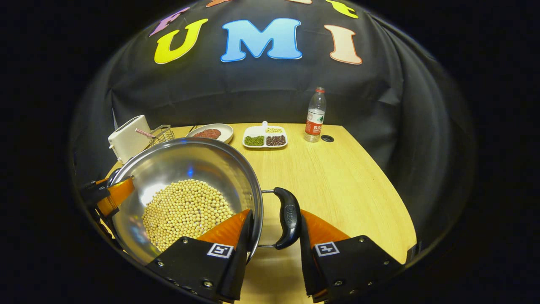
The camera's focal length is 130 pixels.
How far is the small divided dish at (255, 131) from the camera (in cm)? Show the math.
Actual size ~ 16.7 cm
Edge pixels: (243, 135), (286, 134)
Apparent size = sqrt((286 - 243)**2 + (135 - 134)**2) = 43 px
Depth = focal length * actual size / apparent size = 130 * 16.7 / 43 = 50.5 cm
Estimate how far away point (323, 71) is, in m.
0.461
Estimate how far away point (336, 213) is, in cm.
25.2
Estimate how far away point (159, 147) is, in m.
0.200
